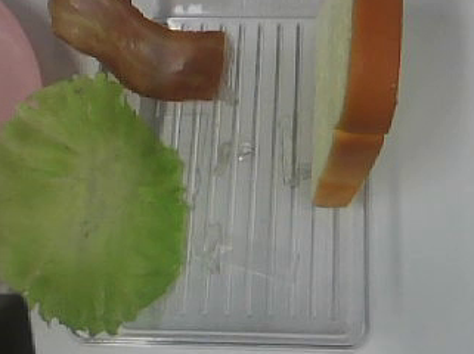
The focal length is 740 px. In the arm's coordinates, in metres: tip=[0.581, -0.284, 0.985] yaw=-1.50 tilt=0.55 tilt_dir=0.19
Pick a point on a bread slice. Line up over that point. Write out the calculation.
Bread slice: at (361, 12)
Spot straight below the gripper: (329, 296)
Error right in the image ≈ 0.014 m
Error up in the image ≈ 0.102 m
Image right, in the arm's axes = (cos(yaw), sin(yaw)) = (cos(-1.50), sin(-1.50)) = (0.071, -0.997)
Image up, in the arm's axes = (-sin(yaw), cos(yaw)) = (0.997, 0.071)
Move = error right × image right + error up × image up = 0.014 × (0.071, -0.997) + 0.102 × (0.997, 0.071) = (0.103, -0.007) m
New position = tip + move = (0.581, -0.284) + (0.103, -0.007) = (0.684, -0.291) m
Distance to move = √(0.103² + (-0.007)²) = 0.103 m
Lined up to begin with (within 0.02 m)? 0.103 ≥ 0.02, so no
